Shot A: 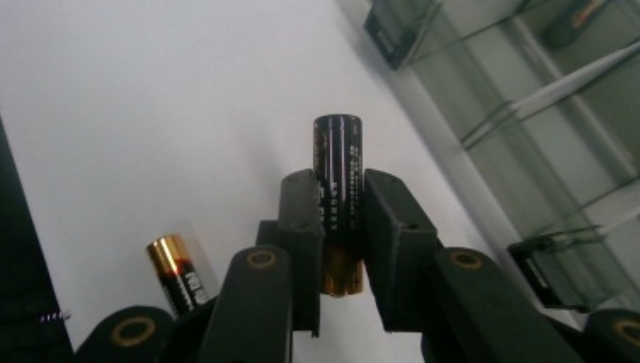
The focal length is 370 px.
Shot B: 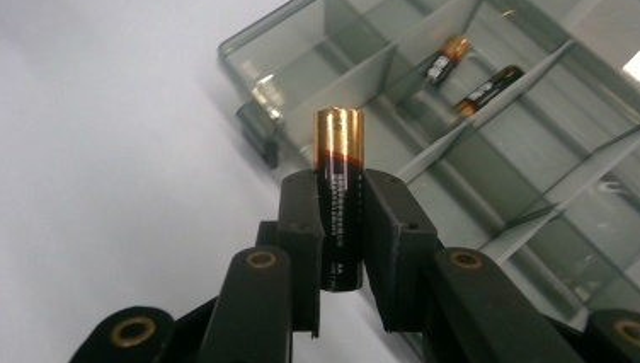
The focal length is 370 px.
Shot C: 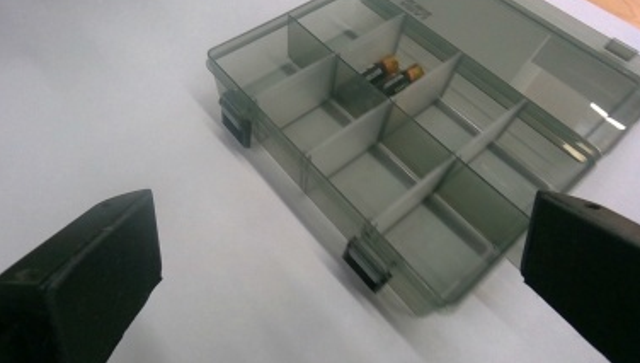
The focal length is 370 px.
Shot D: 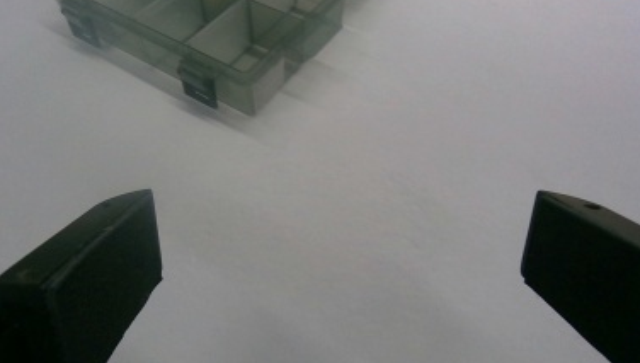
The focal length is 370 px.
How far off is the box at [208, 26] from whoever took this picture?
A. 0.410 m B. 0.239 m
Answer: B
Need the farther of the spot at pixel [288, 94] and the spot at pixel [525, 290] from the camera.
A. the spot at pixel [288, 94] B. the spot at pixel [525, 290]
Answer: A
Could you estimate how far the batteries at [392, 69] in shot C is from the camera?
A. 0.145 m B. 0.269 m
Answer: B
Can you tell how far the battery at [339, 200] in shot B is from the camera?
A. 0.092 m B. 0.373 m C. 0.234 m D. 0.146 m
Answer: A
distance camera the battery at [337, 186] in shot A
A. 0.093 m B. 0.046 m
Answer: A
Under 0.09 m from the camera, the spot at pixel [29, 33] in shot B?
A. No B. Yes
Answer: A
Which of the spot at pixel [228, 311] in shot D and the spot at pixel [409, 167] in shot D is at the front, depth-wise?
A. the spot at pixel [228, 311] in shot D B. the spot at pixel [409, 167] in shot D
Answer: A
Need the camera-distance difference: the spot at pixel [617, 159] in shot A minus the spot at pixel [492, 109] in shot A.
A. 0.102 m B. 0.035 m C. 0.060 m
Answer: B
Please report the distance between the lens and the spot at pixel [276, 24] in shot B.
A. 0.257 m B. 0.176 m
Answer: B
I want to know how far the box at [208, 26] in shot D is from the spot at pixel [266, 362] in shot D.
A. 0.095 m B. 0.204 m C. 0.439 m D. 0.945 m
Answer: B
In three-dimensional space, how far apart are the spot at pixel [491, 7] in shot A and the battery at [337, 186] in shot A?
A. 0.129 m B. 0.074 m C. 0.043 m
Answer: A
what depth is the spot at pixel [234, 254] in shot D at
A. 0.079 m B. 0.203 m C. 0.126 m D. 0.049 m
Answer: B
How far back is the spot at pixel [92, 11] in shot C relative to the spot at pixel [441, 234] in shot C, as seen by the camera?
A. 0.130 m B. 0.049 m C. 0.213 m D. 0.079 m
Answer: D
